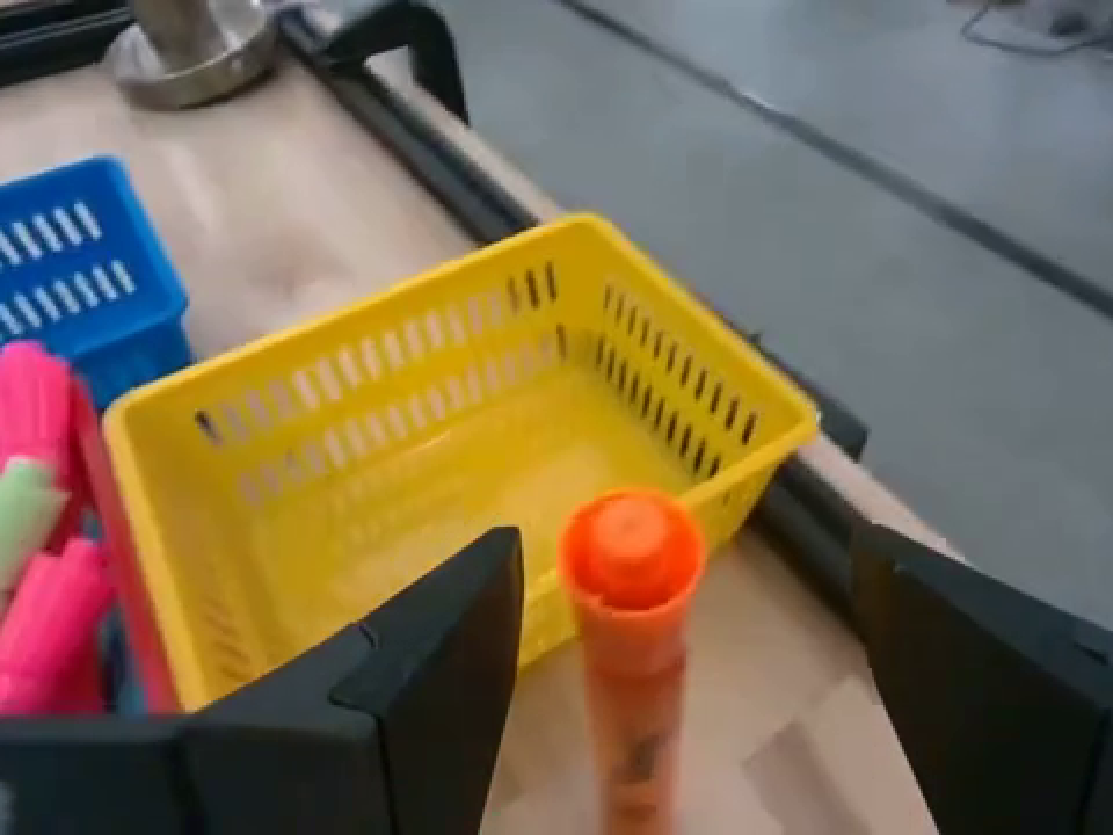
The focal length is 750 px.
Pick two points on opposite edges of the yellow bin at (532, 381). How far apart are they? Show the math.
Real size ≈ 15.3 cm
Edges: (151, 599), (757, 353)
Size in the image = sqrt((757 - 151)^2 + (599 - 353)^2) = 654 px
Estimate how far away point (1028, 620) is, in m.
0.074
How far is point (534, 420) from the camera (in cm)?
25.8
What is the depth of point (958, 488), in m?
1.271
